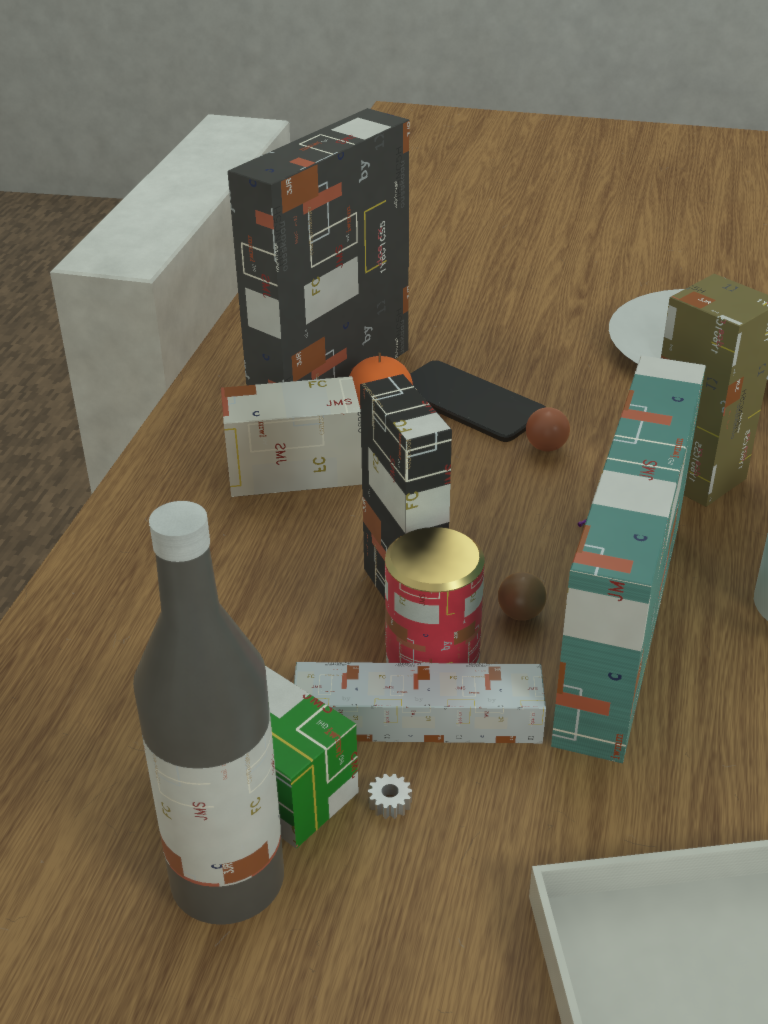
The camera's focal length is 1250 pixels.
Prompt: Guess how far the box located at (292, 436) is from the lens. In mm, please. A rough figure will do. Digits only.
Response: 1135

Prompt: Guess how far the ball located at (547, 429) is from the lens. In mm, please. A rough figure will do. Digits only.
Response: 1193

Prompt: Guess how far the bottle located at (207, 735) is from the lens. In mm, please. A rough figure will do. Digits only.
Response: 695

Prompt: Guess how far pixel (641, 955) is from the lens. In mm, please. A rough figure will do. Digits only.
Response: 778

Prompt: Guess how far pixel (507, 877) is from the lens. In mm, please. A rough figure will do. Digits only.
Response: 828

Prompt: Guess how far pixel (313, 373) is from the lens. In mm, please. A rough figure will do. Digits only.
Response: 1254

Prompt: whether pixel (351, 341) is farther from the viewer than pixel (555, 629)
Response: Yes

